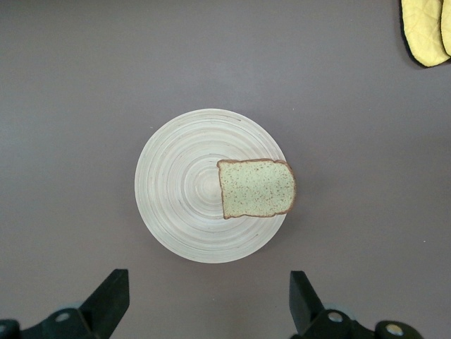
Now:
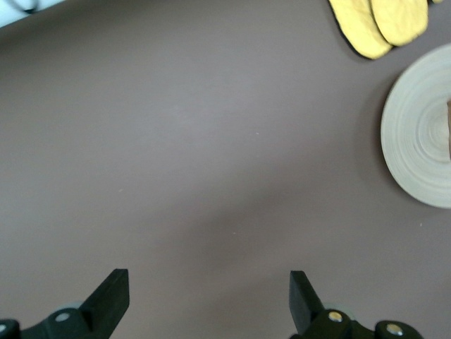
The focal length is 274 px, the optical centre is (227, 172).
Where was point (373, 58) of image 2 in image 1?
[426, 65]
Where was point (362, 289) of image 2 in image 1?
[350, 285]
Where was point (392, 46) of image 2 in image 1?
[448, 58]
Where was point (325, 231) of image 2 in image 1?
[331, 220]
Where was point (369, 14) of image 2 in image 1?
[436, 20]
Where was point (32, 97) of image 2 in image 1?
[95, 20]
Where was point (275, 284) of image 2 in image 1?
[269, 257]
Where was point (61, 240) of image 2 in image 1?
[86, 160]
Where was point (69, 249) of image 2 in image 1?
[91, 170]
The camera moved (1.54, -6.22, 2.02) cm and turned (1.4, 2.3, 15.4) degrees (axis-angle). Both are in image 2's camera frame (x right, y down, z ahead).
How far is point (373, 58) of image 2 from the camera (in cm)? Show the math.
Same point in image 1: (426, 65)
Lens distortion: small
Without the rotation = (426, 65) rotated by (-1.4, -2.3, -15.4) degrees = (375, 30)
Disparity in y = 30 − 58 = -28 px
Pixels from centre = 30 − 172 = -142 px
Depth = (focal length × move down − pixels from centre × move ahead) / disparity = (274 × (-6.22) − (-142) × 2.02) / (-28) = (-1704.28 − (-286.84)) / (-28) = -1417.44 / (-28) = 50.6 cm
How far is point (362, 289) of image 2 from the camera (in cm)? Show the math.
Same point in image 1: (350, 285)
Lens distortion: small
Without the rotation = (350, 285) rotated by (-1.4, -2.3, -15.4) degrees = (364, 256)
Disparity in y = 256 − 289 = -33 px
Pixels from centre = 256 − 172 = 84 px
Depth = (focal length × move down − pixels from centre × move ahead) / disparity = (274 × (-6.22) − 84 × 2.02) / (-33) = (-1704.28 − 169.68) / (-33) = -1873.96 / (-33) = 56.8 cm
